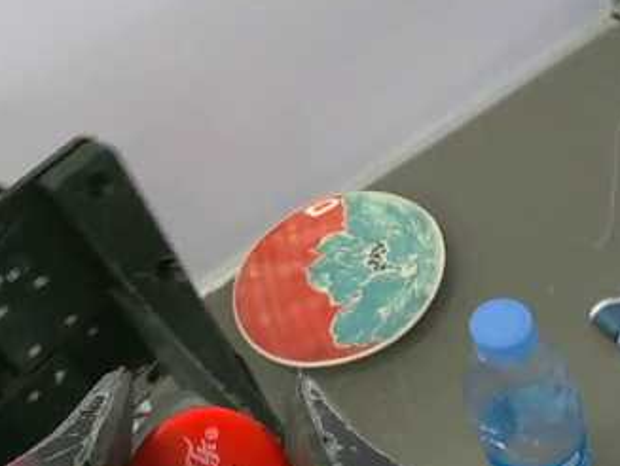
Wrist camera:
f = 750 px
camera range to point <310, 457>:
0.106 meters
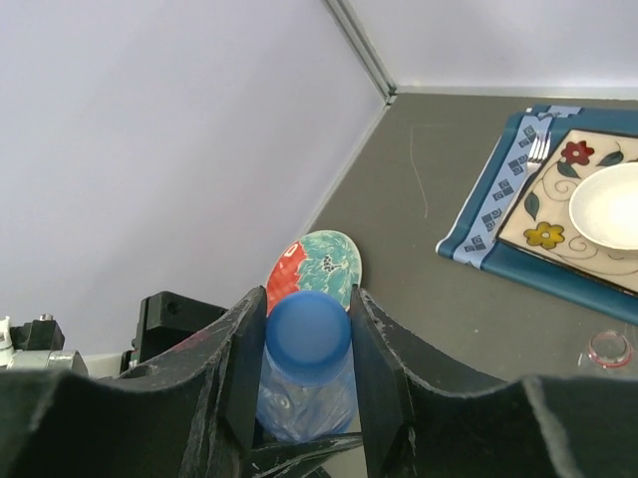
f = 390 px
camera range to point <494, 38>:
0.665 meters
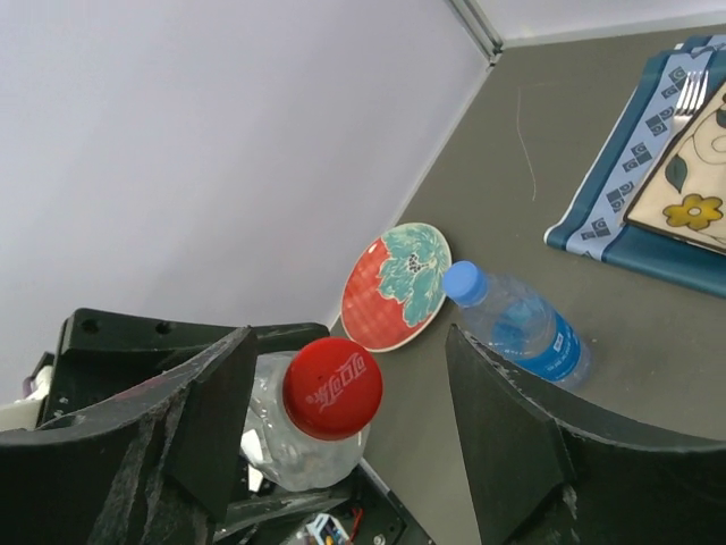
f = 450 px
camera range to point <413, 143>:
0.843 meters
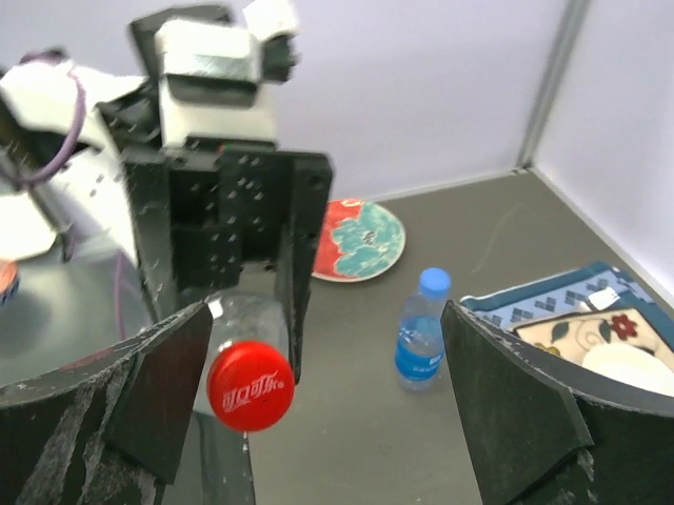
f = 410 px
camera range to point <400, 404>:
0.577 meters
